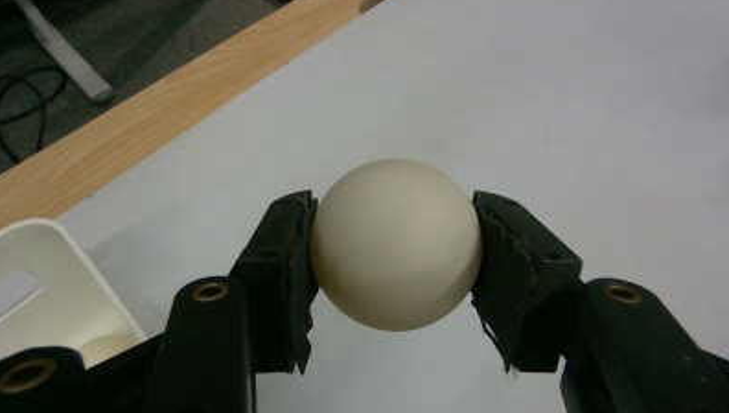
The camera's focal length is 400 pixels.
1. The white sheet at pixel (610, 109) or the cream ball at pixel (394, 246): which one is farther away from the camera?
The farther one is the white sheet.
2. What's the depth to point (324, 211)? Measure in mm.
Point (324, 211) sits about 91 millimeters away.
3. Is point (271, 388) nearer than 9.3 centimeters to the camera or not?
No
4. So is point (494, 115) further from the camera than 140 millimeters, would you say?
Yes
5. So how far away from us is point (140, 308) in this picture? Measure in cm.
It's about 25 centimeters away.
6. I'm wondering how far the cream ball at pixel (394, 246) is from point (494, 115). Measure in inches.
Best guess: 11 inches.
